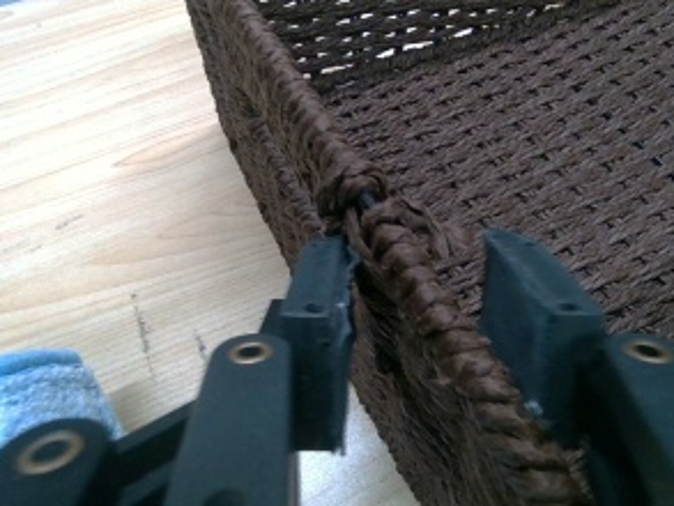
Say the depth of the surface at [109, 463].
a) 15 mm b) 121 mm c) 30 mm d) 61 mm
-> d)
Say the depth of the surface at [242, 185].
a) 253 mm b) 436 mm c) 146 mm d) 753 mm
-> a)
Say the depth of the surface at [129, 226].
a) 244 mm b) 75 mm c) 440 mm d) 135 mm
-> a)
Say the depth of the surface at [544, 26].
a) 290 mm b) 810 mm c) 409 mm d) 576 mm
-> a)
